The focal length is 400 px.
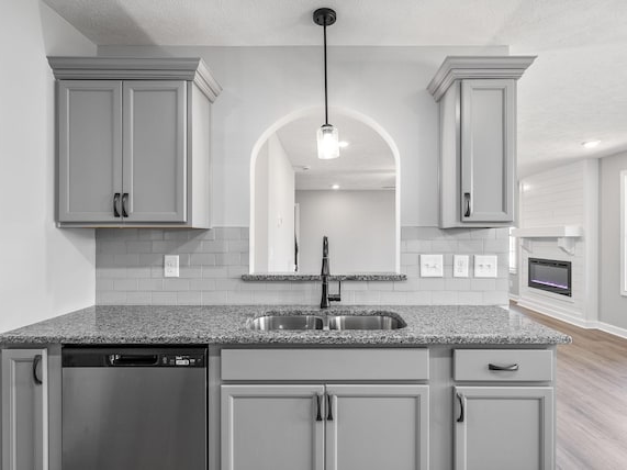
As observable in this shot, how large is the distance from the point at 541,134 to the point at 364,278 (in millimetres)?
3278

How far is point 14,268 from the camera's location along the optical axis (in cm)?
178

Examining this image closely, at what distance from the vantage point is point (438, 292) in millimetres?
2292

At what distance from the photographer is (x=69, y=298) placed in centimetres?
213

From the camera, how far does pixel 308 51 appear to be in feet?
7.72

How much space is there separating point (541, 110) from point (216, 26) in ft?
9.40

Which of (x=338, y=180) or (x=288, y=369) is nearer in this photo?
(x=288, y=369)

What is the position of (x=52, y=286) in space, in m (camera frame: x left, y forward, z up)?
(1.27, 2.00, -0.25)

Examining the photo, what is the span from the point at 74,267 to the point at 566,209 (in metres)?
6.56

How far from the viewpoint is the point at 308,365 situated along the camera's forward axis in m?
1.64

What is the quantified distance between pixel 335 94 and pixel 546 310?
6183 mm

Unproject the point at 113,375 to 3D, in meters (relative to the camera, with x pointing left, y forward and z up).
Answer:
(0.81, 1.66, -0.57)

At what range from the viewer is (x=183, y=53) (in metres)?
2.39

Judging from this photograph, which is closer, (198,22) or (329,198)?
(198,22)

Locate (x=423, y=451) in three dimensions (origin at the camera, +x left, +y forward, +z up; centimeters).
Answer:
(-45, 162, -89)

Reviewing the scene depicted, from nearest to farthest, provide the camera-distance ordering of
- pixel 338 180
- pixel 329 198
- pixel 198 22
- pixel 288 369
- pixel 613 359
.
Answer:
pixel 288 369
pixel 198 22
pixel 613 359
pixel 338 180
pixel 329 198

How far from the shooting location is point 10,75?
1.76 m

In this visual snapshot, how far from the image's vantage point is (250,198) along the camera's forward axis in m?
2.37

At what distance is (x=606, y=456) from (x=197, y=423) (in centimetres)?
239

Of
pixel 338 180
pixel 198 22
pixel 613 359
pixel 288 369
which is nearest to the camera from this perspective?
pixel 288 369

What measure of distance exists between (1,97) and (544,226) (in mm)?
7293

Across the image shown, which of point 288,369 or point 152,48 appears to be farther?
point 152,48

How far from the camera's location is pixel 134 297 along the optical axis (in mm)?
2353
